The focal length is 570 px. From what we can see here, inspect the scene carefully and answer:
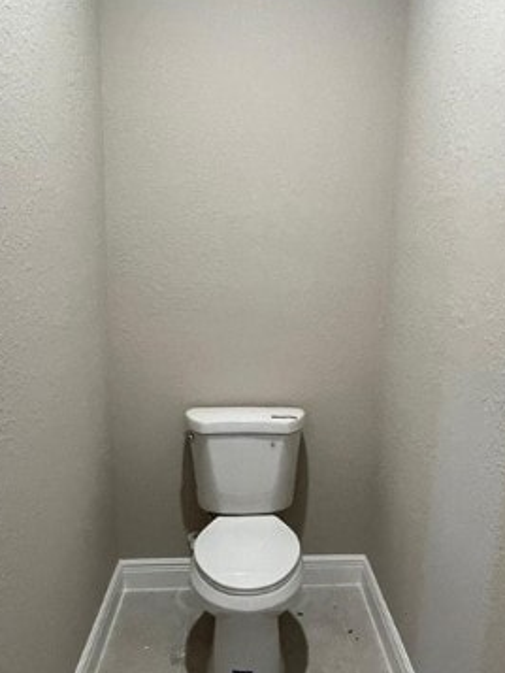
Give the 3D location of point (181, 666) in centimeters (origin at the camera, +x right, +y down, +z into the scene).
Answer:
(-22, 105, 170)

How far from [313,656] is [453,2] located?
6.14ft

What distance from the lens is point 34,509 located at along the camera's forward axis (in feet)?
4.06

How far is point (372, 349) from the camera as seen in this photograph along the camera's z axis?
199cm

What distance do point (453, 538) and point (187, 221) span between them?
4.14ft

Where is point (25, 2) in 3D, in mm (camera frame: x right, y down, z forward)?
(-452, -661, 1275)

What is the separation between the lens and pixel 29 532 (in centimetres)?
120

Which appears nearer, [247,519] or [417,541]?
[417,541]

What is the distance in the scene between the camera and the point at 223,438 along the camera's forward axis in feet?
6.07

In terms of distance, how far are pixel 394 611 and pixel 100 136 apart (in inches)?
68.9

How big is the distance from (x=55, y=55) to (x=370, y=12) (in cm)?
98

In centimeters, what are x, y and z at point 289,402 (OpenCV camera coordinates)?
(14, 25, 201)

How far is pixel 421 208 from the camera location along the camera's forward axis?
5.33 feet

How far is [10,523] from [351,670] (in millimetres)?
1168

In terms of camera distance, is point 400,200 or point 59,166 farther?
point 400,200

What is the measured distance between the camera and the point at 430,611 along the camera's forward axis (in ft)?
4.48

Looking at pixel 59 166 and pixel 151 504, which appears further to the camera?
pixel 151 504

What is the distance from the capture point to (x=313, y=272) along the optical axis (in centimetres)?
195

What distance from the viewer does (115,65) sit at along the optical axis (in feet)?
6.11

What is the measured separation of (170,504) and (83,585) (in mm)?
500

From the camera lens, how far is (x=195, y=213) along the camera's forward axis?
191cm
